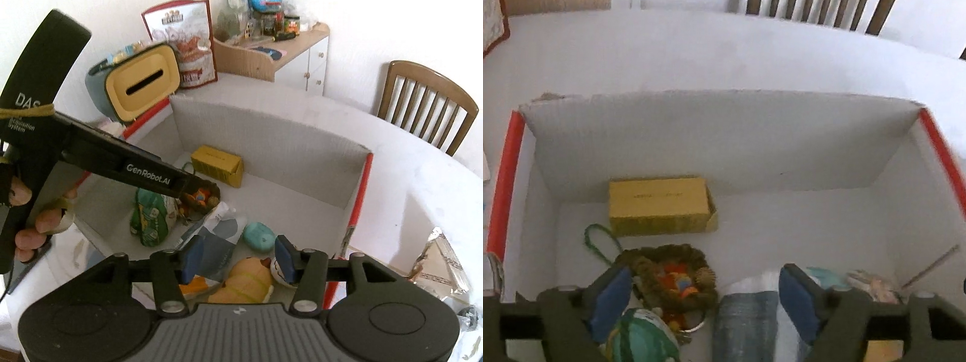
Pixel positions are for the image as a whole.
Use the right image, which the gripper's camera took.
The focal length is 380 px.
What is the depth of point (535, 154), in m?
0.228
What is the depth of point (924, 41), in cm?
119.2
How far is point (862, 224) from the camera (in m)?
0.300
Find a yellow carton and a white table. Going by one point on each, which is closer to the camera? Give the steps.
Yellow carton: at (660, 206), depth ≈ 25.7 cm
White table: at (766, 56), depth ≈ 41.7 cm
Compare the depths: 25.7 < 41.7
Answer: yellow carton
